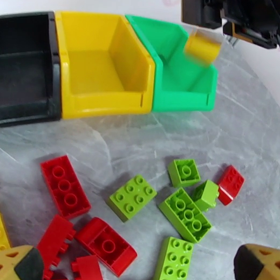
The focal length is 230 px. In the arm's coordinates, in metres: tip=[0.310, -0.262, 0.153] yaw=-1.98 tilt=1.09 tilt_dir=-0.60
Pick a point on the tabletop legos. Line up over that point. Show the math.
Tabletop legos: pixel (183, 215)
Where the gripper would land: (98, 268)
Offset right in the image ≈ 0.097 m
Offset up in the image ≈ 0.064 m
Image right, in the arm's axes = (cos(yaw), sin(yaw)) = (cos(-1.98), sin(-1.98)) = (-0.398, -0.917)
Image up, in the arm's axes = (-sin(yaw), cos(yaw)) = (0.917, -0.398)
Move = offset right × image right + offset up × image up = 0.097 × (-0.398, -0.917) + 0.064 × (0.917, -0.398) = (0.020, -0.114) m
New position = tip + move = (0.310, -0.262) + (0.020, -0.114) = (0.330, -0.376) m
Length of the move = √(0.020² + (-0.114)²) = 0.116 m
Lined up already (within 0.02 m)? 0.116 ≥ 0.02, so no
